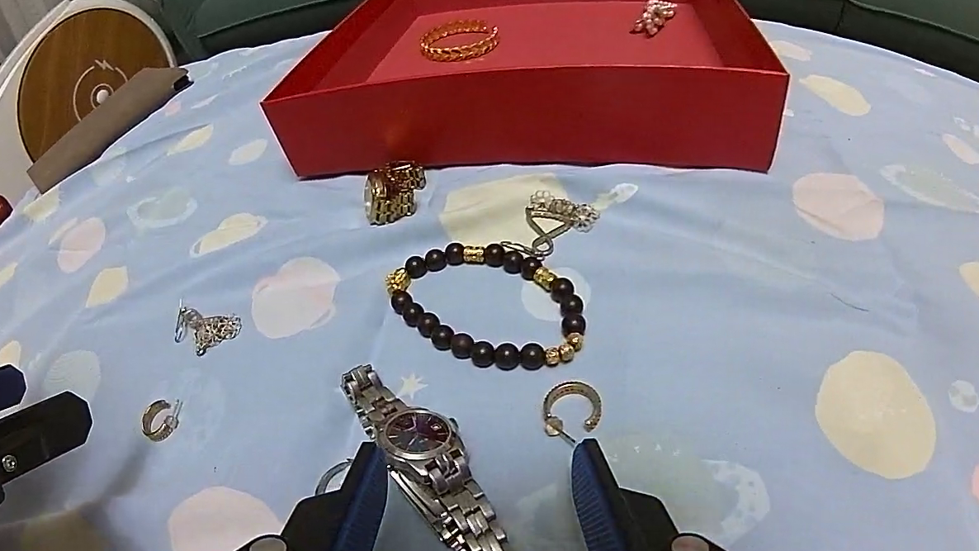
If this photo were rotated 180 degrees, which would then sit nearer the top edge, the gold watch at (x=394, y=190) or the silver watch at (x=431, y=453)? the silver watch
Compared with the gold watch at (x=394, y=190), does the silver watch at (x=431, y=453) have more room between it and the photo's top edge? yes
